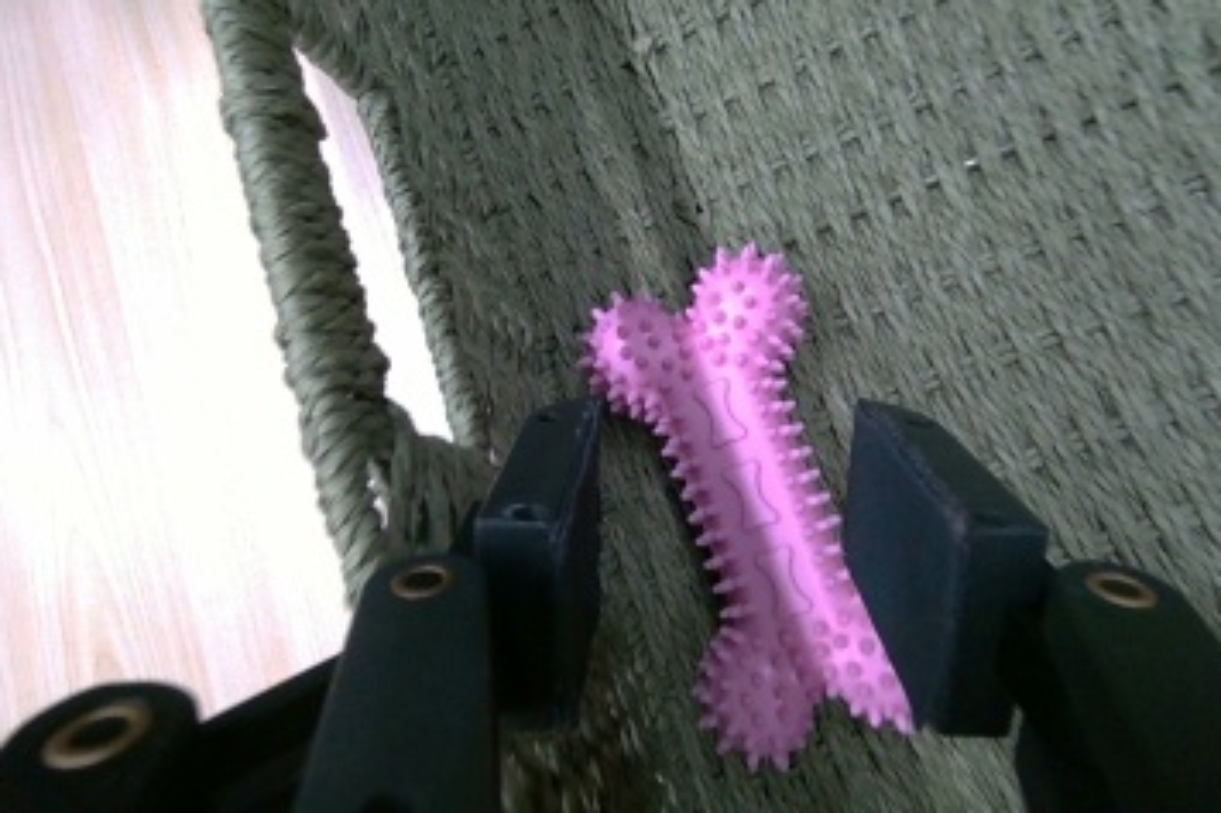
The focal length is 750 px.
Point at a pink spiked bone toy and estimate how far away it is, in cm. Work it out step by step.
Pixel: (691, 368)
Edges: (690, 306), (810, 728)
Apparent span = sqrt((810 - 690)**2 + (728 - 306)**2) = 439 px
Physical span ~ 9.9 cm
Distance = focal length * physical span / apparent span = 750 * 9.9 / 439 = 16.9 cm
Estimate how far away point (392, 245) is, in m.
0.24
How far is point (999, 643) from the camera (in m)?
0.07
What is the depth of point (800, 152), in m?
0.21
